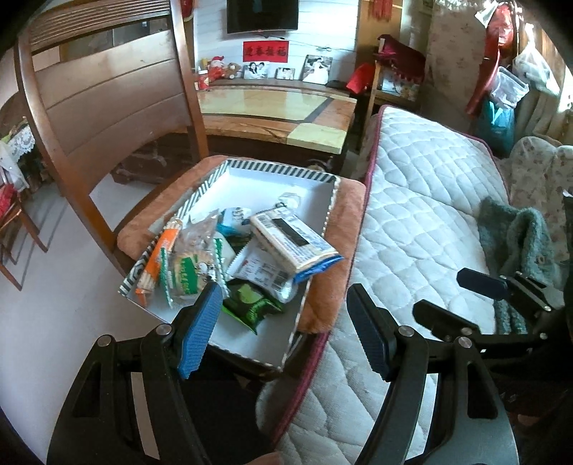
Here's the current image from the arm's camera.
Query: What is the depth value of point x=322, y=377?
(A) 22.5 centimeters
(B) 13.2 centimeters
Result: (A)
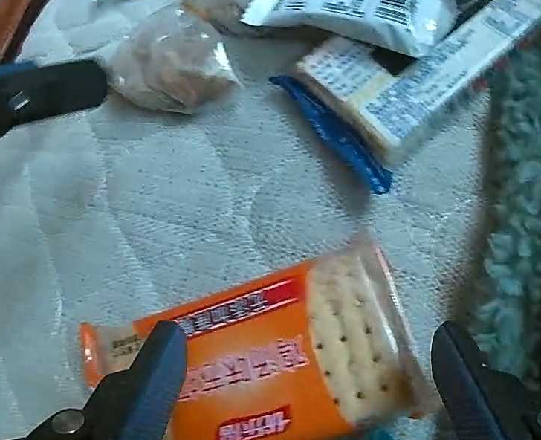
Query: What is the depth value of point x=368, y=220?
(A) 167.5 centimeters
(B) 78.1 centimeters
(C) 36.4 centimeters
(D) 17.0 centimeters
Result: (D)
